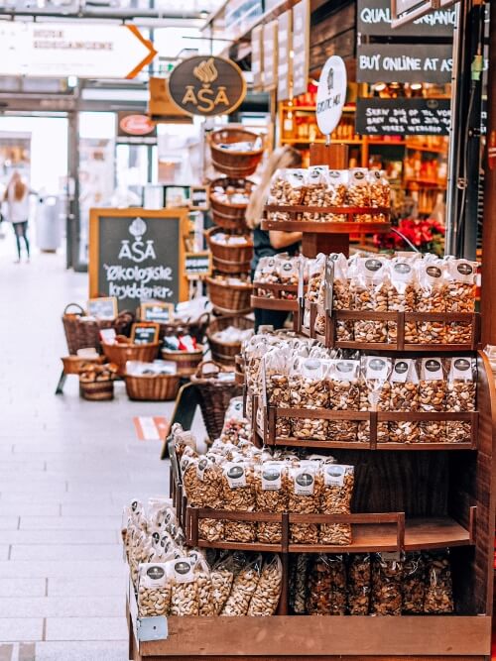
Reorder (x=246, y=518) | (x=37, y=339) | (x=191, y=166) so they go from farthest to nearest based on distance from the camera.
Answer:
(x=191, y=166) → (x=37, y=339) → (x=246, y=518)

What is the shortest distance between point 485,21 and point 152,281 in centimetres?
492

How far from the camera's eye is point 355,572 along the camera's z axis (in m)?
3.60

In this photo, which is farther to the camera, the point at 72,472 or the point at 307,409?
the point at 72,472

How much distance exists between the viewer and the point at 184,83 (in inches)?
423

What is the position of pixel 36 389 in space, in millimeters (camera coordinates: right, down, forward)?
(-1747, 491, 9508)

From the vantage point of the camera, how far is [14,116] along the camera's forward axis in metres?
21.8

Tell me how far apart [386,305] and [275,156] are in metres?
3.12

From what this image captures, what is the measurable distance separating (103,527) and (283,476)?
2.54m

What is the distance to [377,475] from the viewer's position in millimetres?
3676

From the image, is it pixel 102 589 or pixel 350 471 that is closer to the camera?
pixel 350 471

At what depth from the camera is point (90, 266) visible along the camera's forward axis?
10.1m

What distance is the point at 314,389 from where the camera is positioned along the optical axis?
3.46 metres

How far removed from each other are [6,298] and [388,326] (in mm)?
12976

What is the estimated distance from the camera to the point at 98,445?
755cm

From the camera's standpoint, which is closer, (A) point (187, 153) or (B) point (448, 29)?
(B) point (448, 29)

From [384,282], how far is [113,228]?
6.83 metres

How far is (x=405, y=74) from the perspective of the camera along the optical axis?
681cm

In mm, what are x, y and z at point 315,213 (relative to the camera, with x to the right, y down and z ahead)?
(257, -442, 4355)

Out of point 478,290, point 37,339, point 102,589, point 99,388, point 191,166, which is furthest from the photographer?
point 191,166

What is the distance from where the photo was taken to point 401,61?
6859 millimetres

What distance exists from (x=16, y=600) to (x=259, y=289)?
1680 millimetres

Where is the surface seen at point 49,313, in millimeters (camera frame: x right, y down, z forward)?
(-2478, -210, 14359)
